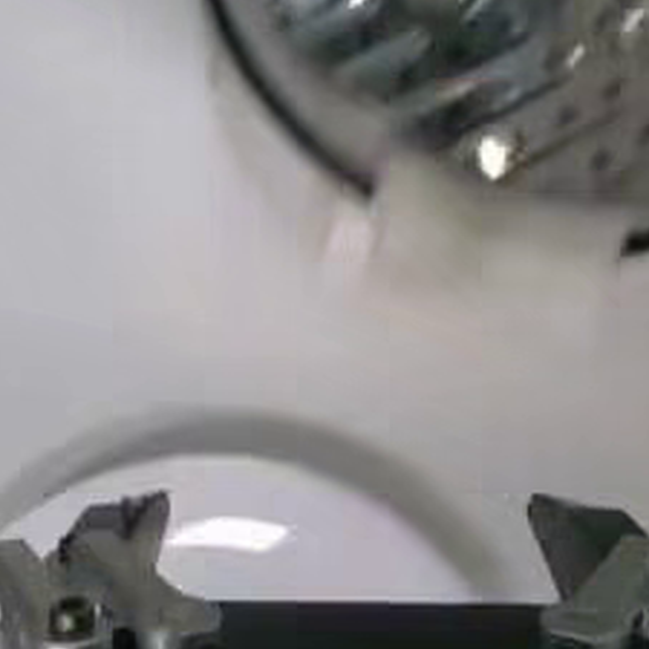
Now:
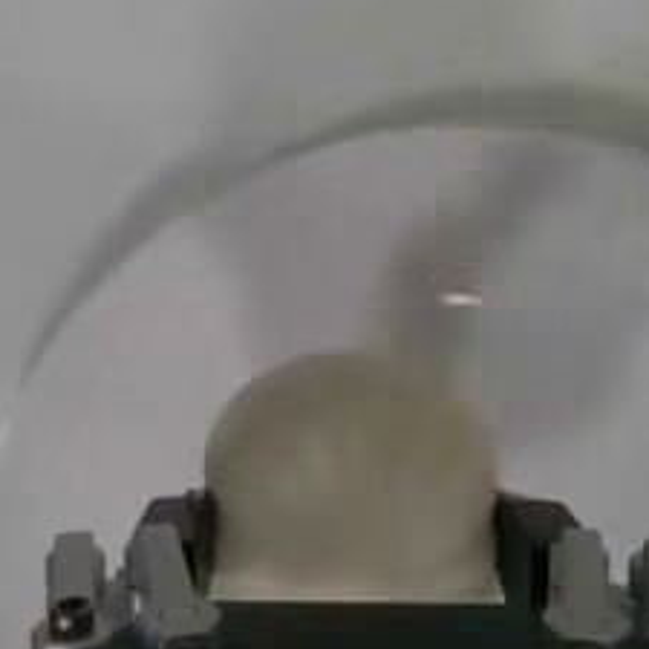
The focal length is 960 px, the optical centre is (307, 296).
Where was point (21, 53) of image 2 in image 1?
out of view
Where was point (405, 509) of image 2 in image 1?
out of view
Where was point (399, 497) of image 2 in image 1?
out of view
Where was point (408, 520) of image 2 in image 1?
out of view
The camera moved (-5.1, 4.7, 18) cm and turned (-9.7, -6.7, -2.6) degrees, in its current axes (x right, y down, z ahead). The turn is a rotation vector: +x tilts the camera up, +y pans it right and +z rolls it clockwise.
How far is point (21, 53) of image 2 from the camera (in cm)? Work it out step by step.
Match in image 1: out of view, so can't triangulate
Depth ≈ 32.0 cm
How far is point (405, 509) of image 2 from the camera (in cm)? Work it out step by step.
Match in image 1: out of view, so can't triangulate
Depth ≈ 22.1 cm
